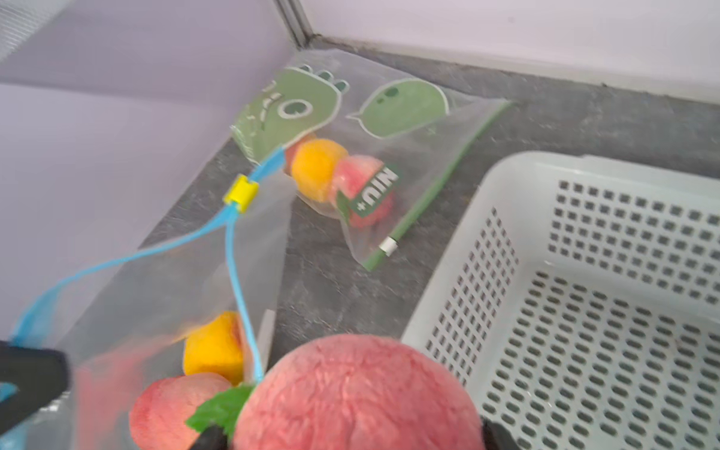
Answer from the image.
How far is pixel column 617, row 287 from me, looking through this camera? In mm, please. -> About 356 millimeters
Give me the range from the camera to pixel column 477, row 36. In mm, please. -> About 562 millimeters
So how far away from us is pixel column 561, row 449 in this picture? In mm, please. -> About 310 millimeters
